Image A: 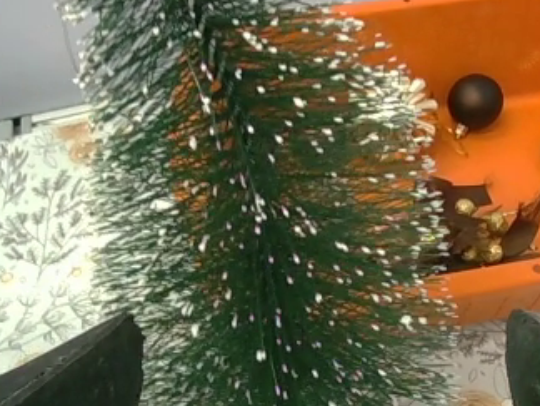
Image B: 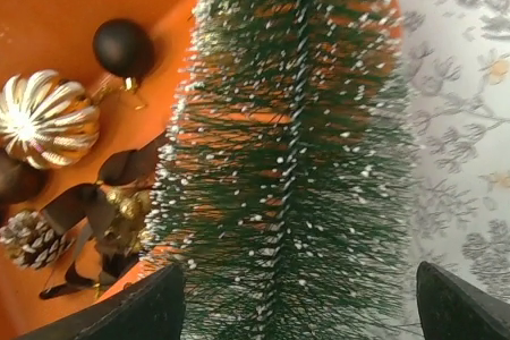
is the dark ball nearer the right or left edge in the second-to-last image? Right
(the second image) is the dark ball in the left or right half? Left
